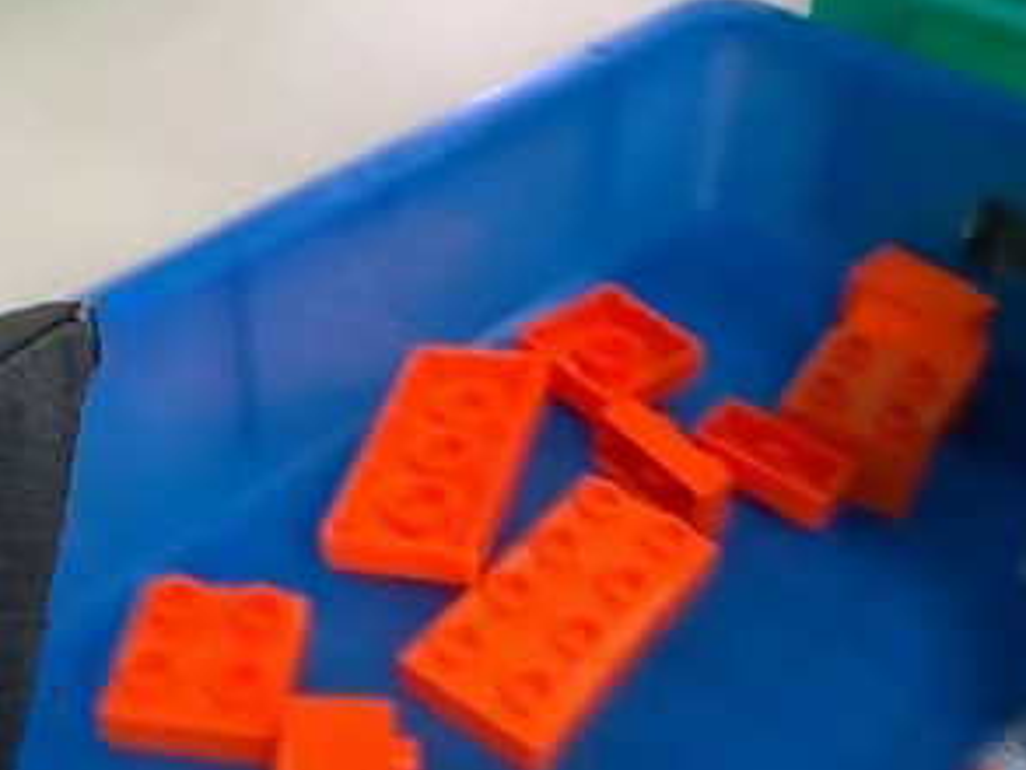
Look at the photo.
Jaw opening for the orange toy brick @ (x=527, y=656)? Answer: 2.8cm
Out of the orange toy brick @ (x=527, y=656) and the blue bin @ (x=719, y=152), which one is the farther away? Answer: the blue bin
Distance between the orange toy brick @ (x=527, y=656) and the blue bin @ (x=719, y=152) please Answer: 16.9cm
